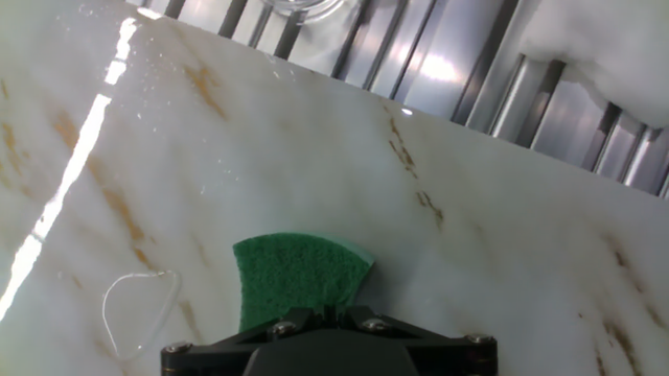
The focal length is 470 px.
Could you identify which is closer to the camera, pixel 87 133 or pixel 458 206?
pixel 458 206

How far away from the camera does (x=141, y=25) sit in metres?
0.315

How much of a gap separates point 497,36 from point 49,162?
300 mm

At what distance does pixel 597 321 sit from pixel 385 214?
134 mm

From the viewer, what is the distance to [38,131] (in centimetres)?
31.8

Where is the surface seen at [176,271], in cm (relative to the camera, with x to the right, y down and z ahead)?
(-10.2, 5.5, 30.0)

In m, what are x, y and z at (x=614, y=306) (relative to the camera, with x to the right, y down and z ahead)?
(0.157, 0.070, 0.269)

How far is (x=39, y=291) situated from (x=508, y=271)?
0.978 feet

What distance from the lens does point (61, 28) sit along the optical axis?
1.053 ft

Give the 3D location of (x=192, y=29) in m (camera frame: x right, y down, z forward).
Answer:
(-0.095, -0.101, 0.311)

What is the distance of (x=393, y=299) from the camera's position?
11.18 inches

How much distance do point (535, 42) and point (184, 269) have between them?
25.1 cm

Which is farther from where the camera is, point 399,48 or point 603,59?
point 399,48

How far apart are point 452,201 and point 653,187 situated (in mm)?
114

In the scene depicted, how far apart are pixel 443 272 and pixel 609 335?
0.098 meters

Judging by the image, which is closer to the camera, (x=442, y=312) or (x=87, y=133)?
(x=442, y=312)

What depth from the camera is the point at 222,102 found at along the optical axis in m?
0.305

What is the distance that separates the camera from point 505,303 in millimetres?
276

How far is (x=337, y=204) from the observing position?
0.292 metres

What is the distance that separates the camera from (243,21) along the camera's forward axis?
309 millimetres

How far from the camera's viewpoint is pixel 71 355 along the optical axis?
30.5 cm
